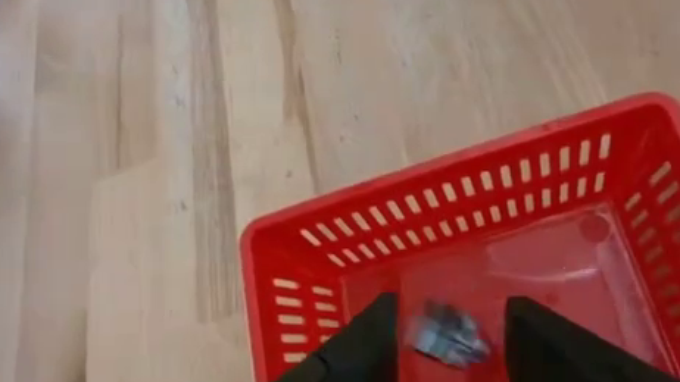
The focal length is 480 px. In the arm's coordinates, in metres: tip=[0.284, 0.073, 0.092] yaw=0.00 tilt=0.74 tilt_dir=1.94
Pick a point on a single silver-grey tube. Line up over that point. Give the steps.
Single silver-grey tube: at (448, 335)
Spot straight below the gripper: (500, 344)
Gap right in the image ≈ -0.019 m
Gap up in the image ≈ 0.003 m
Image right, in the arm's axes = (cos(yaw), sin(yaw)) = (cos(0.00), sin(0.00)) = (1.000, 0.000)
Image up, in the arm's axes = (-sin(yaw), cos(yaw)) = (0.000, 1.000)
Move = gap right * image right + gap up * image up = -0.019 * (1.000, 0.000) + 0.003 * (0.000, 1.000) = (-0.019, 0.003) m
Target = tip + move = (0.284, 0.073) + (-0.019, 0.003) = (0.265, 0.076) m
Length of the move = sqrt((-0.019)^2 + 0.003^2) = 0.019 m
Lined up before the move (within 0.02 m)? 0.019 < 0.02, so yes
